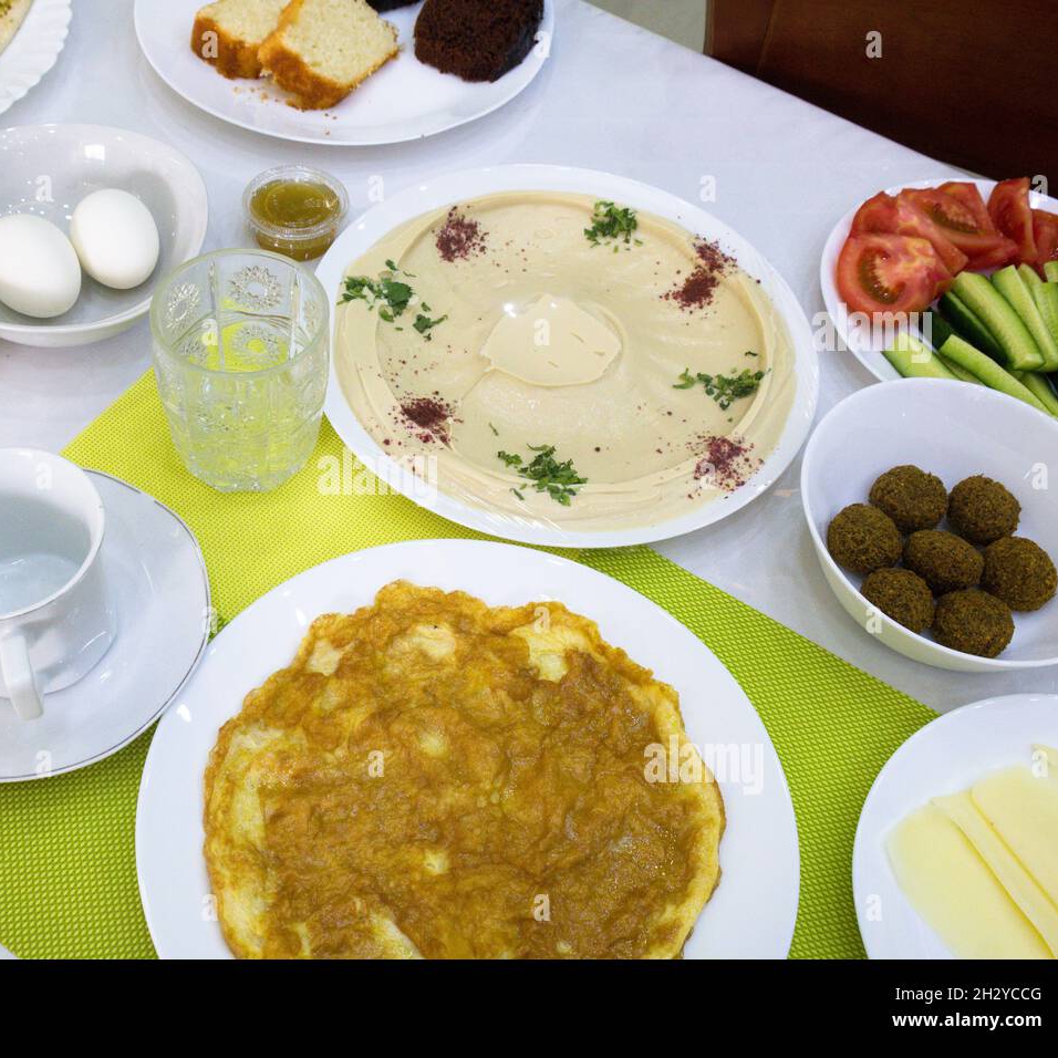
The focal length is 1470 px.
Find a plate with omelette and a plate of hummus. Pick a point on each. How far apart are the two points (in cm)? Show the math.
Plate with omelette: pixel (464, 776), depth ≈ 58.2 cm
Plate of hummus: pixel (564, 355), depth ≈ 71.0 cm
Offset across the image ≈ 19.0 cm
Depth offset = 71.0 - 58.2 = 12.8 cm
Distance = sqrt(offset across the image^2 + depth offset^2) = sqrt(19.0^2 + 12.8^2) = 22.9 cm
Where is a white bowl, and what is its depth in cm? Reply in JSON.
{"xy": [52, 197], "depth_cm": 77.3}
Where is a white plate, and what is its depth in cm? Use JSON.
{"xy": [493, 580], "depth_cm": 62.9}
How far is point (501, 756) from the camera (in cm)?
58.7
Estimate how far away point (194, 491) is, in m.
0.68
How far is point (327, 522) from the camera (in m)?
0.68
